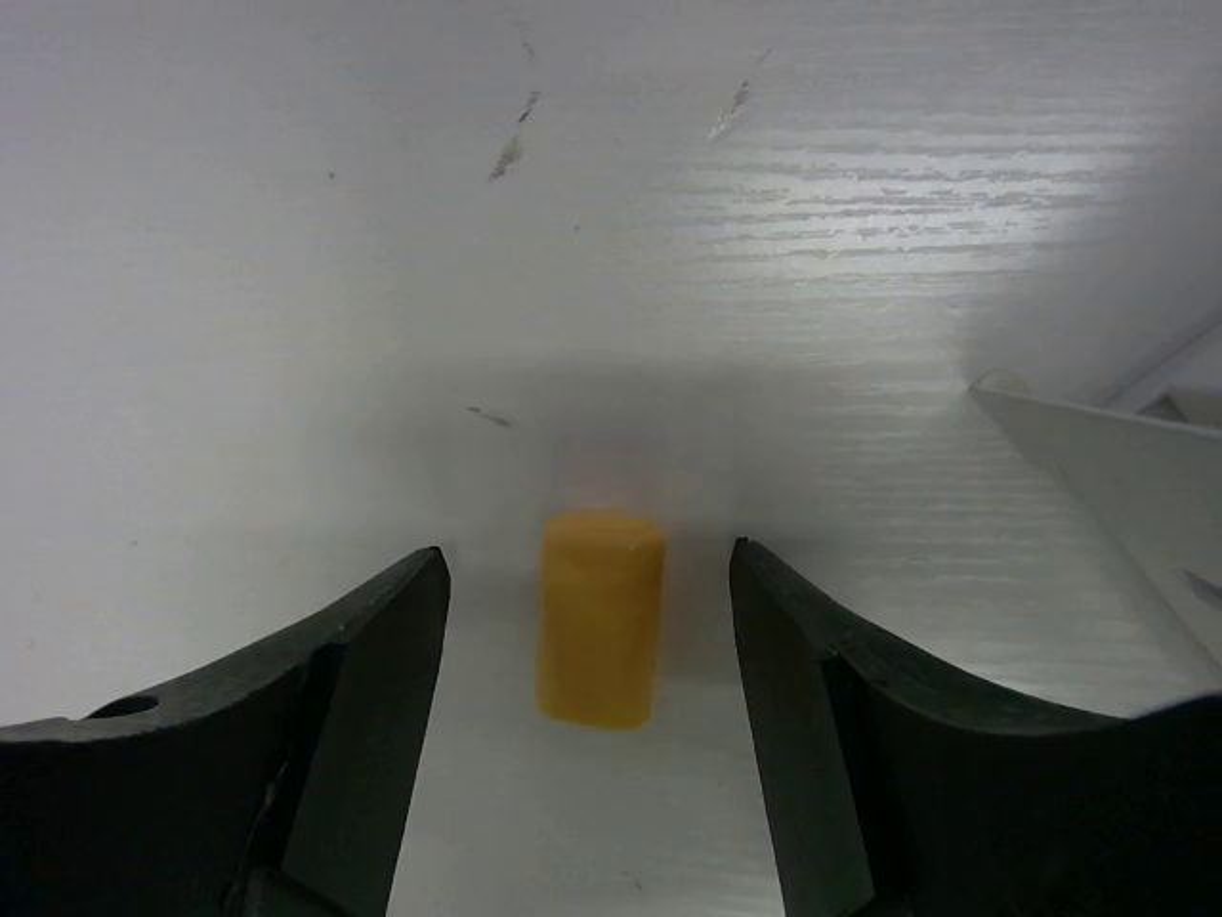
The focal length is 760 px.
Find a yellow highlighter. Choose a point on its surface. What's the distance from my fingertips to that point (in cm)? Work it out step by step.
Where the fingertips would meet: pixel (588, 561), depth ≈ 14.9 cm
Yellow highlighter: pixel (604, 558), depth ≈ 14.6 cm
Ahead = object depth - fingertip depth = 14.6 - 14.9 = -0.3 cm
Right of the fingertips ≈ 0.3 cm
Down from the fingertips ≈ -0.1 cm
Straight-line distance = sqrt(ahead^2 + right^2 + down^2) = sqrt((-0.3)^2 + 0.3^2 + (-0.1)^2) = 0.4 cm
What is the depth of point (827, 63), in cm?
13.2
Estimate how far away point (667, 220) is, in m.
0.141
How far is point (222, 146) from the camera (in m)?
0.153
